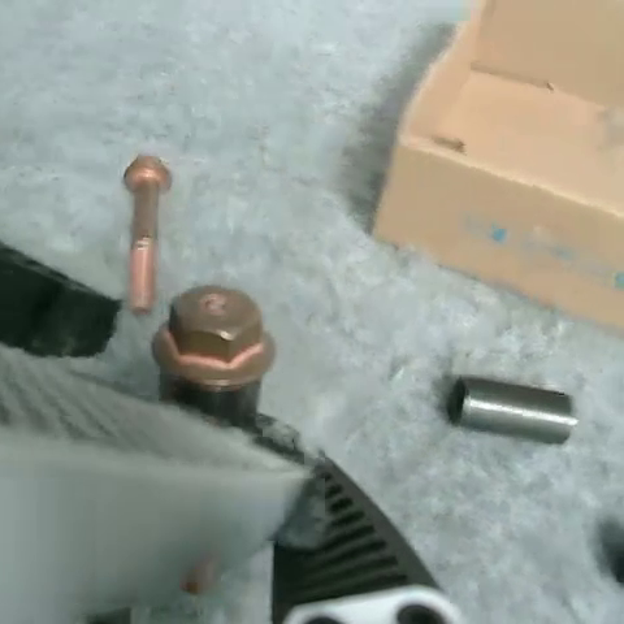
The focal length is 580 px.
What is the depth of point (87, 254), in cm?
23.9
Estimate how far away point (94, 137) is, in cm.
28.4
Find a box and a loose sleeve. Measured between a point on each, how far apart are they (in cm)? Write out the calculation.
Box: pixel (533, 221), depth ≈ 20.6 cm
Loose sleeve: pixel (514, 407), depth ≈ 18.9 cm
Difference in the image plane ≈ 6.4 cm
Depth difference = 20.6 − 18.9 = 1.7 cm
Total distance = √(difference in the image plane² + depth difference²) = √(6.4² + 1.7²) = 6.6 cm
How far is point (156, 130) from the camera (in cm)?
28.9
